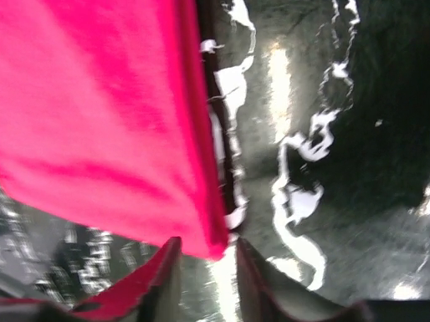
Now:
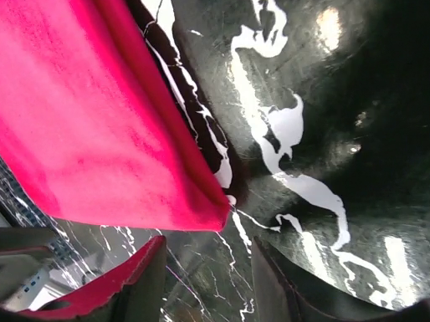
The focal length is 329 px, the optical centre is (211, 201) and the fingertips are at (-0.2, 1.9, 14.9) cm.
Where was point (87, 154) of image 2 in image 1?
[104, 167]
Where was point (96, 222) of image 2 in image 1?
[84, 223]
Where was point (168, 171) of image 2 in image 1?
[196, 209]
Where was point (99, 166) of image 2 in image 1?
[115, 181]
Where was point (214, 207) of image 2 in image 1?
[221, 243]
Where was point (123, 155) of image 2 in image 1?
[151, 181]
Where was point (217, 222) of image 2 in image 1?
[220, 253]
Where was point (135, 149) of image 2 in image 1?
[170, 184]
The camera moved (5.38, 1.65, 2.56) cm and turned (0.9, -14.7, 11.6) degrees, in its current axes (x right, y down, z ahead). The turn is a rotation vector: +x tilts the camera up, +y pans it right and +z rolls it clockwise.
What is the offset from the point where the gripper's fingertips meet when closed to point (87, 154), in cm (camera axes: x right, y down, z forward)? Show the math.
Match in image 1: (104, 167)
Lens distortion: small
Corrected for the turn = (104, 167) rotated by (-0.9, 14.7, -11.6) degrees = (188, 187)
Parallax in x = 188 − 87 = 101 px
Pixels from centre = 188 − 211 = -23 px
Depth = (focal length × move right − pixels from centre × move ahead) / parallax = (329 × 5.38 − (-23) × 2.56) / 101 = (1770.02 − (-58.88)) / 101 = 1828.9 / 101 = 18.1 cm
Right of the camera = (x − centre x) × depth / focal length = (87 − 211) × 18.1 / 329 = -6.8 cm
Down from the camera = (y − centre y) × depth / focal length = (154 − 201) × 18.1 / 329 = -2.6 cm
Offset = (right, down, depth) − fingertips = (-6.8, -2.6, 18.1) − (-0.2, 1.9, 14.9) = (-6.6, -4.5, 3.2) cm
Would closing now pinch that exact spot? no
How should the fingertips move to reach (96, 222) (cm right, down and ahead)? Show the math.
Match in image 1: (84, 223)
Lens distortion: small
Corrected for the turn = (84, 223) rotated by (-0.9, 14.7, -11.6) degrees = (180, 242)
Parallax in x = 180 − 96 = 84 px
Pixels from centre = 180 − 211 = -31 px
Depth = (focal length × move right − pixels from centre × move ahead) / parallax = (329 × 5.38 − (-31) × 2.56) / 84 = (1770.02 − (-79.36)) / 84 = 1849.38 / 84 = 22.0 cm
Right of the camera = (x − centre x) × depth / focal length = (96 − 211) × 22.0 / 329 = -7.7 cm
Down from the camera = (y − centre y) × depth / focal length = (222 − 201) × 22.0 / 329 = 1.4 cm
Offset = (right, down, depth) − fingertips = (-7.7, 1.4, 22.0) − (-0.2, 1.9, 14.9) = (-7.5, -0.5, 7.1) cm
Would closing now pinch that exact spot? no
